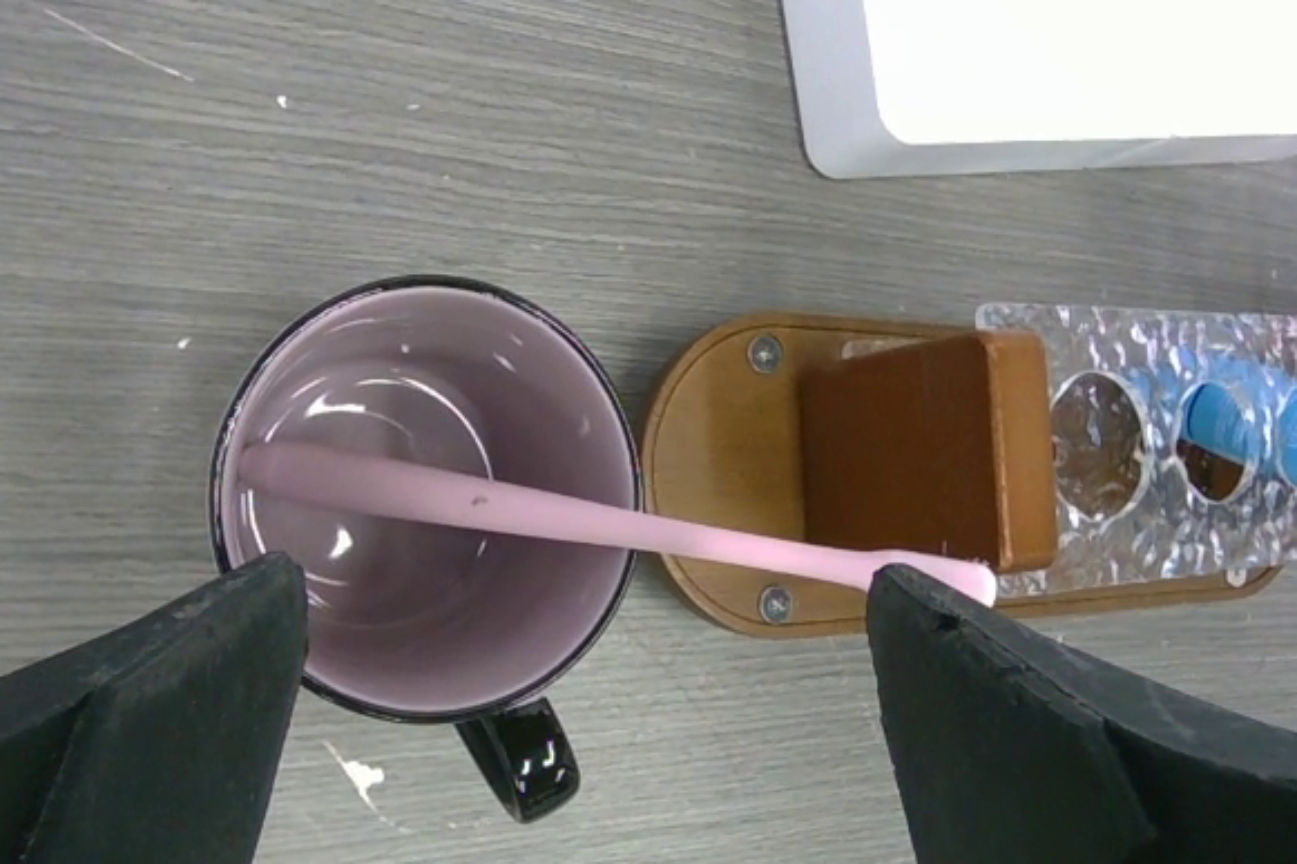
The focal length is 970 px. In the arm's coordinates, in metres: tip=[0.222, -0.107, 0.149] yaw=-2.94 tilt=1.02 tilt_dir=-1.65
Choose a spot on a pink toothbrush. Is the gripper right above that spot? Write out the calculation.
Pink toothbrush: pixel (295, 469)
Where the gripper would land: (401, 566)
Offset right in the picture ≈ -0.032 m
Offset up in the picture ≈ 0.023 m
Picture right, in the arm's axes = (cos(yaw), sin(yaw)) = (cos(-2.94), sin(-2.94)) = (-0.980, -0.200)
Picture up, in the arm's axes = (-sin(yaw), cos(yaw)) = (0.200, -0.980)
Move = offset right × picture right + offset up × picture up = -0.032 × (-0.980, -0.200) + 0.023 × (0.200, -0.980) = (0.036, -0.016) m
New position = tip + move = (0.222, -0.107) + (0.036, -0.016) = (0.258, -0.123) m
Distance to move = √(0.036² + (-0.016)²) = 0.039 m
Lined up (within 0.02 m)? 0.039 ≥ 0.02, so no
